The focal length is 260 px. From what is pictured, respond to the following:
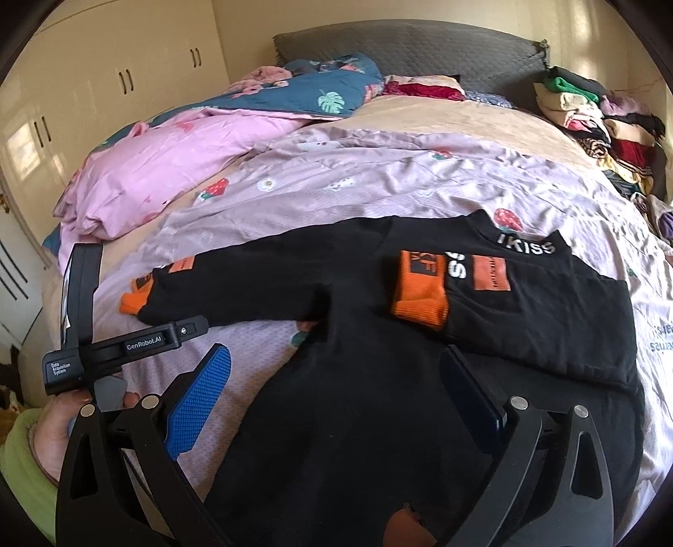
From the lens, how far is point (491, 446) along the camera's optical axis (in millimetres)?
57

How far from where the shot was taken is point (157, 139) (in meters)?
0.494

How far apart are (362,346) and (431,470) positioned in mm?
121

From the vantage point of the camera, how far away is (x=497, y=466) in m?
0.042

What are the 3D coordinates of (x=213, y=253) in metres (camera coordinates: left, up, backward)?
(0.173, 0.032, -0.340)

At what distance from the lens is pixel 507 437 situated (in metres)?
0.052

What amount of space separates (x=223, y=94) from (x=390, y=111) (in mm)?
676

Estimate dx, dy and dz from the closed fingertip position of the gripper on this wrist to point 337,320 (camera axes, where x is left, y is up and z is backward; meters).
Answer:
(-0.002, -0.002, -0.091)

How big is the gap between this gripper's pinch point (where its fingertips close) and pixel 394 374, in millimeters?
93

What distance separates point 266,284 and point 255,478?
0.198m

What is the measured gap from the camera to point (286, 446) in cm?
16.1

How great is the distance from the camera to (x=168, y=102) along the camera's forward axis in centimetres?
151.5

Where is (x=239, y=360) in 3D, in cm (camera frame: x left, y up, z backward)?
(9.1, -8.1, -22.6)

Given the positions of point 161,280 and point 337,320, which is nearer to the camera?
point 337,320

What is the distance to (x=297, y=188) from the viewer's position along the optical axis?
1.429 feet

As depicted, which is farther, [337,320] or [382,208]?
[382,208]

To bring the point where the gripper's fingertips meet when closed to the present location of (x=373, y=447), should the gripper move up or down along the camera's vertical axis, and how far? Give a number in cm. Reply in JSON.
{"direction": "down", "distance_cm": 8.7}

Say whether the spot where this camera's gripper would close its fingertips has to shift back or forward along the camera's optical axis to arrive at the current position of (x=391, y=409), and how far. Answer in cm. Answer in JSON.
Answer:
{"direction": "forward", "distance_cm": 4.3}

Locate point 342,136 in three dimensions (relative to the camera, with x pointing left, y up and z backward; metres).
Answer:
(-0.020, 0.359, -0.601)

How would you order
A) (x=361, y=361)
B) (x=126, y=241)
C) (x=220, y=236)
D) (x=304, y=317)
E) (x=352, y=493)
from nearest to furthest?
(x=352, y=493)
(x=361, y=361)
(x=304, y=317)
(x=220, y=236)
(x=126, y=241)

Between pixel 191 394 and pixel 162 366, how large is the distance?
0.702 ft

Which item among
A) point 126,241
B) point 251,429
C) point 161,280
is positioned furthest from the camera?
point 126,241

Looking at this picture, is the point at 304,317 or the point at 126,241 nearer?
the point at 304,317

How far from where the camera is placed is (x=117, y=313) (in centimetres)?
28.7

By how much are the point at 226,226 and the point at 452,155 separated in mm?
484

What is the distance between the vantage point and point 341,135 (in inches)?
23.63

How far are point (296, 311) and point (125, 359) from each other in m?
0.164
